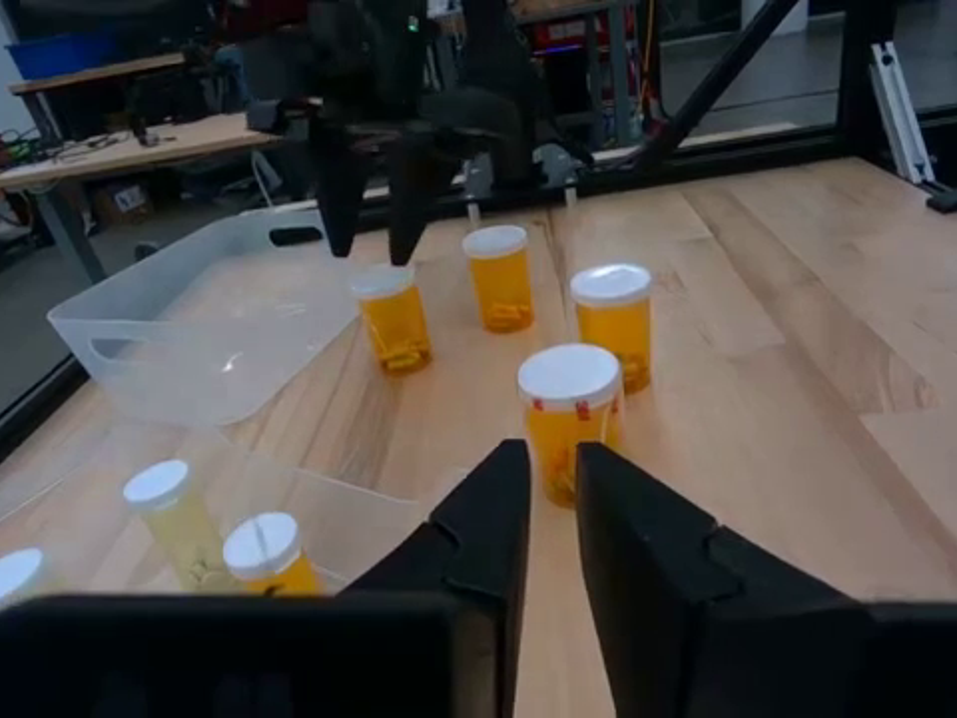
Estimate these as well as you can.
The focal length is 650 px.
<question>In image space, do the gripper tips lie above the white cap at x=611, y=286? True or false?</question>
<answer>False.</answer>
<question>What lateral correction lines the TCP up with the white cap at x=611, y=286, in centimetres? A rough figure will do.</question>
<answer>Taken left-right from the claw, the white cap at x=611, y=286 is located 5 cm to the right.</answer>
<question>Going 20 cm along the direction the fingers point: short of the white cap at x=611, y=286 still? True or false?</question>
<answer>true</answer>
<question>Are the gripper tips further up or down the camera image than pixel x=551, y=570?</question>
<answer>In the camera image, the gripper tips appear further up.</answer>
